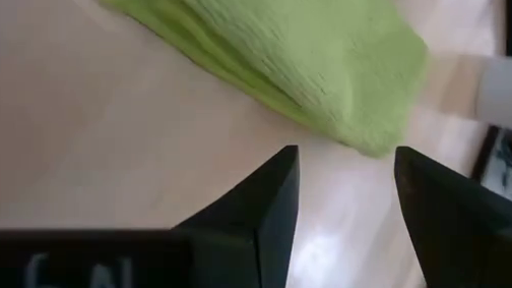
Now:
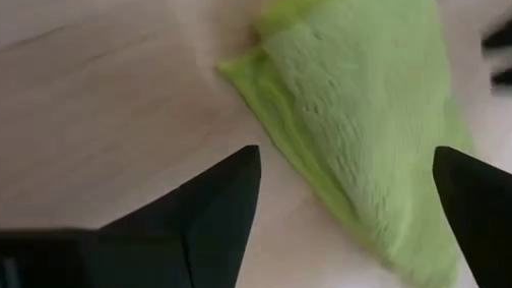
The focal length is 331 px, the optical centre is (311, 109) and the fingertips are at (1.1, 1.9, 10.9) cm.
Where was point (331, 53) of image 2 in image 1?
out of view
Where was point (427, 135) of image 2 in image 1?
[351, 15]
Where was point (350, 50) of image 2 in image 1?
out of view
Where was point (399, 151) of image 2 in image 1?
[325, 37]
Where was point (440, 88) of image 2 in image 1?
out of view
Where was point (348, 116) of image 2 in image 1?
[258, 16]
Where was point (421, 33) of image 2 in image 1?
out of view
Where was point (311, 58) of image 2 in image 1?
out of view
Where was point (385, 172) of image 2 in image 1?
[315, 60]
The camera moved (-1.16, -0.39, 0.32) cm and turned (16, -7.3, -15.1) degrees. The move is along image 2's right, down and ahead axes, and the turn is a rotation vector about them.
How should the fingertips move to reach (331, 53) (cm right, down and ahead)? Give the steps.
Same point in image 1: out of view, so can't triangulate
Estimated depth ≈ 12.5 cm
Right of the camera = (x - centre x) × depth / focal length = (331 - 311) × 12.5 / 331 = 0.8 cm
Down from the camera = (y - centre y) × depth / focal length = (53 - 109) × 12.5 / 331 = -2.1 cm
From the fingertips = (right, down, depth) - fingertips = (0.8, -2.1, 12.5) - (1.1, 1.9, 10.9) = (-0.3, -4.0, 1.6) cm
Would the fingertips close on that exact spot? no
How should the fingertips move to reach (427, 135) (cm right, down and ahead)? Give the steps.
Same point in image 1: (351, 15)
Lens distortion: small
Corrected for the turn = (351, 15) rotated by (-16, 7.3, 15.1) degrees = (403, 127)
Parallax in x = 403 - 427 = -24 px
Pixels from centre = 403 - 311 = 92 px
Depth = (focal length × move right - pixels from centre × move ahead) / parallax = (331 × (-1.16) - 92 × 0.32) / (-24) = (-383.96 - 29.44) / (-24) = -413.4 / (-24) = 17.2 cm
Right of the camera = (x - centre x) × depth / focal length = (427 - 311) × 17.2 / 331 = 6.0 cm
Down from the camera = (y - centre y) × depth / focal length = (135 - 109) × 17.2 / 331 = 1.4 cm
From the fingertips = (right, down, depth) - fingertips = (6.0, 1.4, 17.2) - (1.1, 1.9, 10.9) = (4.9, -0.5, 6.3) cm
Would the fingertips close on that exact spot? no
